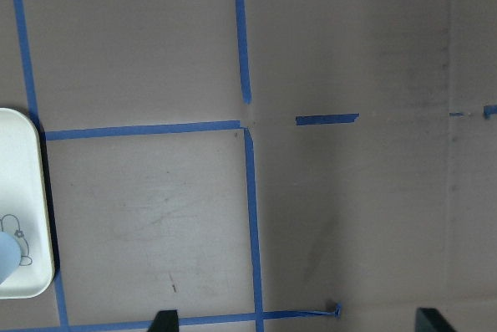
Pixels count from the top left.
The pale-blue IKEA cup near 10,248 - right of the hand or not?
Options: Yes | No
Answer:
No
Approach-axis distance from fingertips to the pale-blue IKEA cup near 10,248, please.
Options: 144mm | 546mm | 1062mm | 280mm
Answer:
280mm
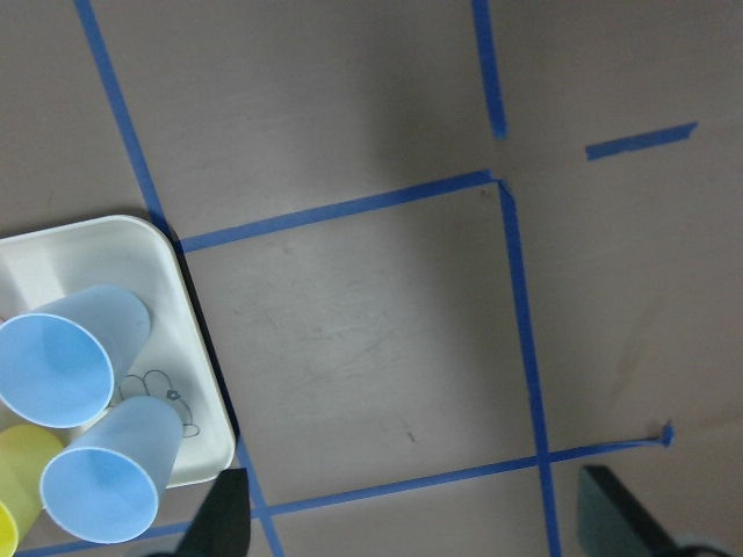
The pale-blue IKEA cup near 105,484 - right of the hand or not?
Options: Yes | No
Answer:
No
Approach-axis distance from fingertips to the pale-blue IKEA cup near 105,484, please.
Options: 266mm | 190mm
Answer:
190mm
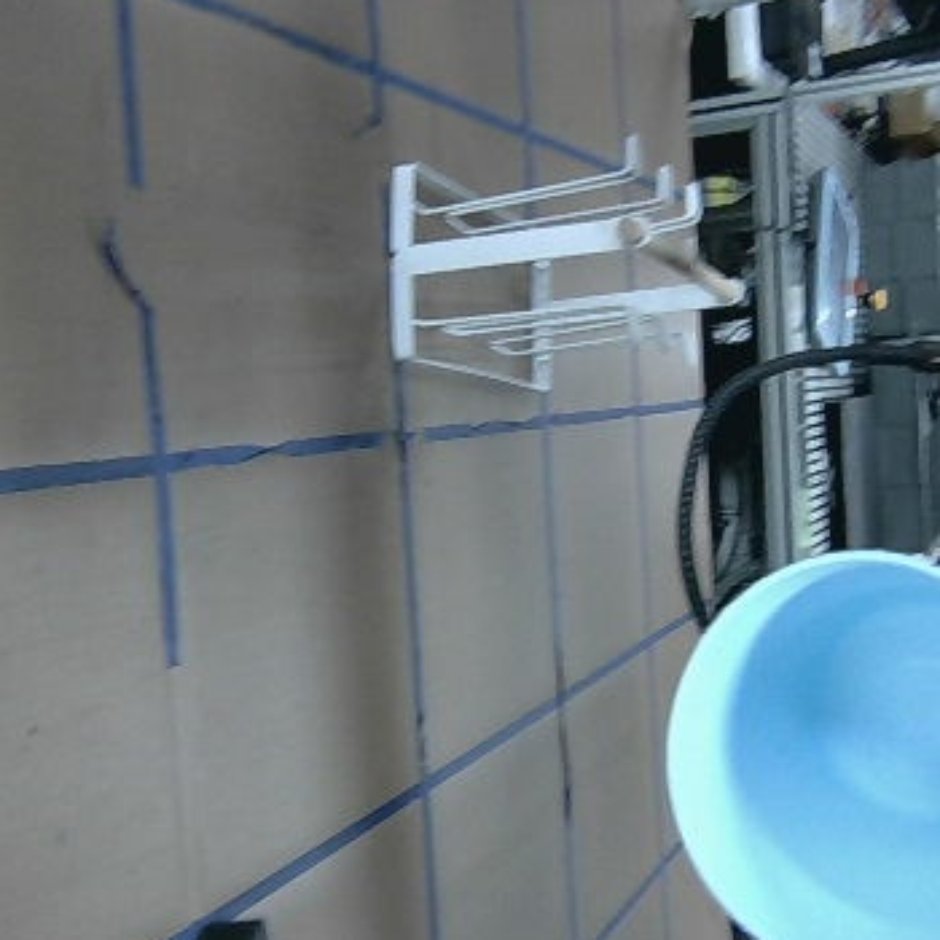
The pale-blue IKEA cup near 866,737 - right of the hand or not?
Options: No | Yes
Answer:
Yes
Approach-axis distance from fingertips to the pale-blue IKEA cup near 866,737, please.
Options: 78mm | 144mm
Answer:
144mm
